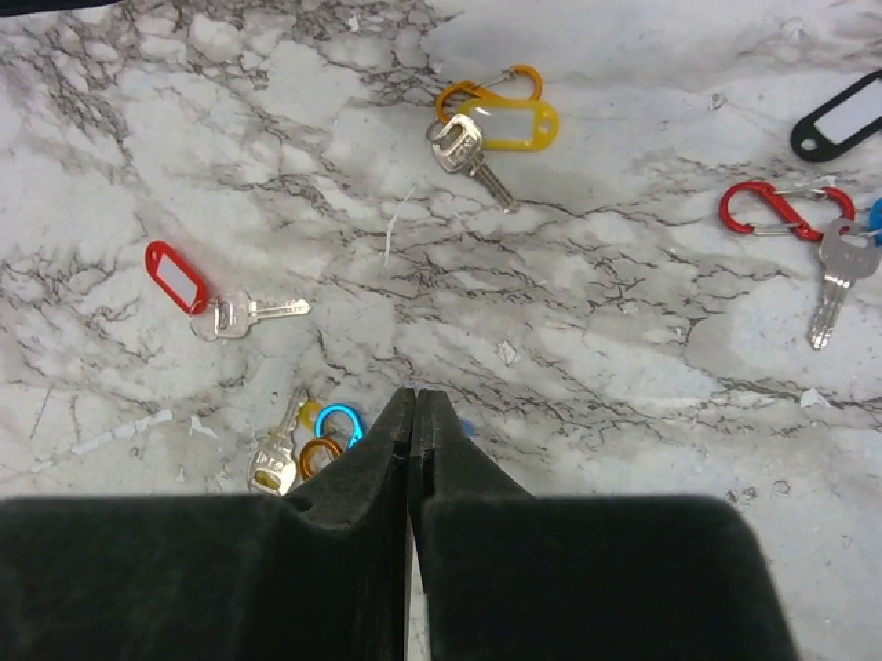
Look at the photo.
If tape were laid horizontally from the left edge of the picture, which would it reach only using more tape, the red clip at 764,189 or the yellow tag at 516,124?
The red clip

Reading the image from right to left, which do you come to first, the yellow tag at 516,124 or the blue clip at 328,409?
The yellow tag

With y pointing up, when moving the mouse from the blue clip at 328,409 to the red-tagged key at 172,274, is the vertical offset positive or negative?
Positive

To slide the red clip at 764,189 to the horizontal centre of the photo, which way should it move, left or right?
Left

Sweeping across the picture rightward, which of the red-tagged key at 172,274 or the blue clip at 328,409 gets touched first?
The red-tagged key

